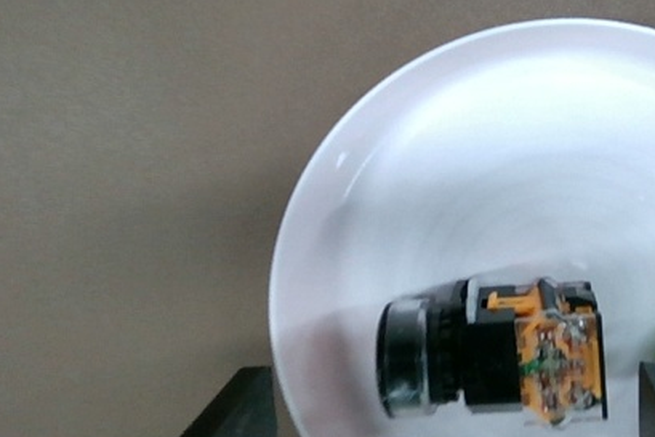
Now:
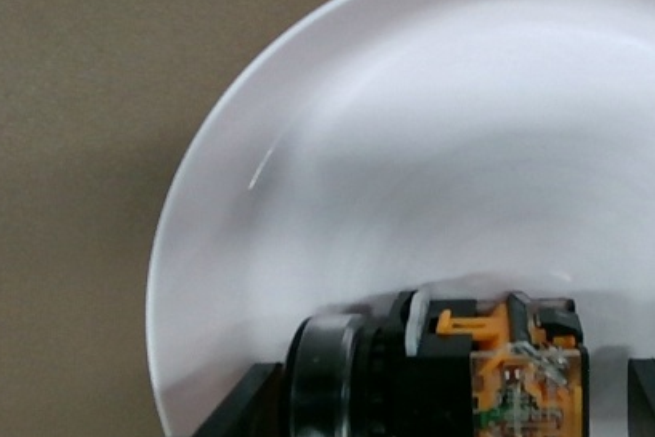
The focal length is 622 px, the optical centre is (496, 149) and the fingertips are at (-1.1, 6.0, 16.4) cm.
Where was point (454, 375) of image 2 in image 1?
[503, 337]
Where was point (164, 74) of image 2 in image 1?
[269, 124]
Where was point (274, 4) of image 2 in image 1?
[353, 66]
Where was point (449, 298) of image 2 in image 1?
[494, 285]
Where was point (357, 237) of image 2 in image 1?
[421, 241]
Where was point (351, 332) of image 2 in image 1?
[423, 311]
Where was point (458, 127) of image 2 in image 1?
[495, 154]
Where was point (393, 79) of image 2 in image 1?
[443, 123]
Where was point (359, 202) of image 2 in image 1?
[421, 215]
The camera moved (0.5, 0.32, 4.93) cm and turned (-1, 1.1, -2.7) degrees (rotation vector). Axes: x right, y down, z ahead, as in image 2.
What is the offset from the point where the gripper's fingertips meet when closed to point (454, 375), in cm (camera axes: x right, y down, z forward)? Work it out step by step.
In image 1: (503, 337)
Lens distortion: small
With the camera's turn undone = (503, 337) rotated by (1, -1.1, 2.7) degrees = (482, 325)
Shift in y = 325 - 375 = -50 px
Pixels from centre = 325 - 149 = 176 px
Depth = (focal length · move down - pixels from centre · move ahead) / shift = (622 · 0.32 - 176 · 4.93) / (-50) = (199.04 - 867.68) / (-50) = -668.64 / (-50) = 13.4 cm
Right of the camera = (x - centre x) · depth / focal length = (454 - 496) · 13.4 / 622 = -0.9 cm
Down from the camera = (y - centre y) · depth / focal length = (375 - 149) · 13.4 / 622 = 4.9 cm
From the fingertips = (right, down, depth) - fingertips = (-0.9, 4.9, 13.4) - (-1.1, 6.0, 16.4) = (0.2, -1.1, -3.0) cm
If I closed now, would that point be between the fingertips? maybe
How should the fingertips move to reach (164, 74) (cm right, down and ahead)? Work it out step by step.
In image 1: (269, 124)
Lens distortion: small
With the camera's turn undone = (269, 124) rotated by (1, -1.1, 2.7) degrees = (257, 102)
Shift in x = 257 - 164 = 93 px
Pixels from centre = 257 - 496 = -239 px
Depth = (focal length · move right - pixels from centre · move ahead) / shift = (622 · 0.5 - (-239) · 4.93) / 93 = (311 - (-1178.27)) / 93 = 1489.27 / 93 = 16.0 cm
Right of the camera = (x - centre x) · depth / focal length = (164 - 496) · 16.0 / 622 = -8.5 cm
Down from the camera = (y - centre y) · depth / focal length = (74 - 149) · 16.0 / 622 = -1.9 cm
From the fingertips = (right, down, depth) - fingertips = (-8.5, -1.9, 16.0) - (-1.1, 6.0, 16.4) = (-7.4, -7.9, -0.4) cm
If I closed now, would that point be between the fingertips? no
